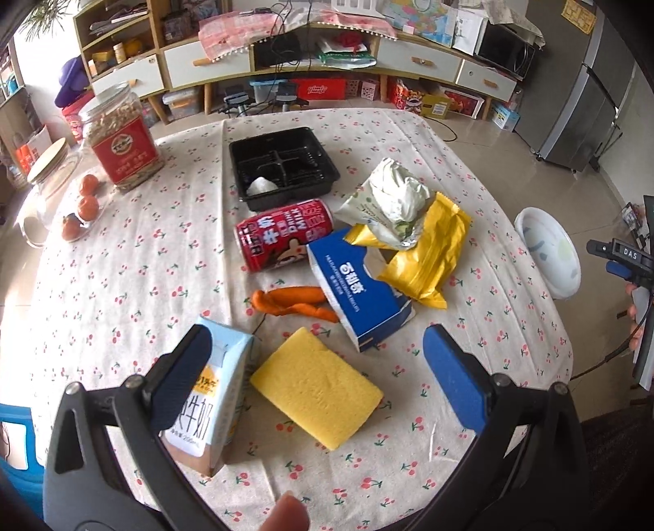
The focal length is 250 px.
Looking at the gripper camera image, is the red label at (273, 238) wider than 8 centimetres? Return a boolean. False
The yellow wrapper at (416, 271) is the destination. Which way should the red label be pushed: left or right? right
